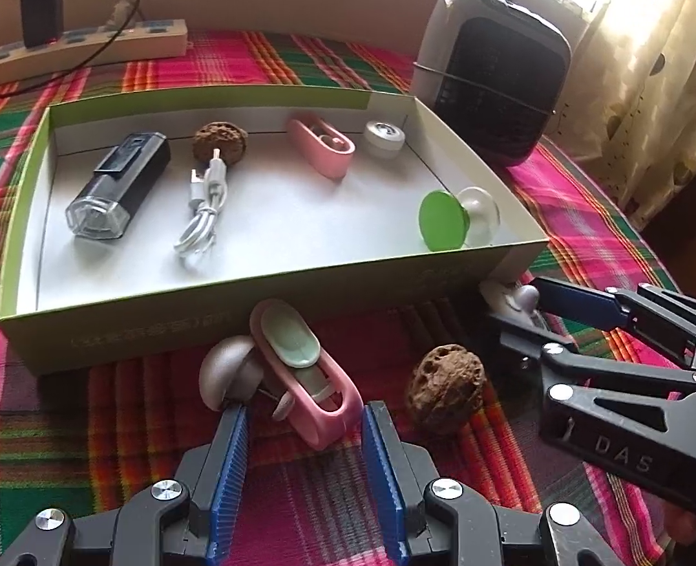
what depth is pixel (288, 530) at
In cm, please. Round it.
Answer:
10 cm or so.
Checking: how far is pixel (252, 45) from my camera right now? In cm, please. Round it.
Answer:
Looks like 38 cm.
What's the distance between pixel (280, 239) and pixel (19, 150)? In cm, please. Round it.
Answer:
Estimated: 19 cm.
What's the straight distance from pixel (208, 390) over to pixel (252, 45)? In cm, please. Round it.
Answer:
Around 41 cm.
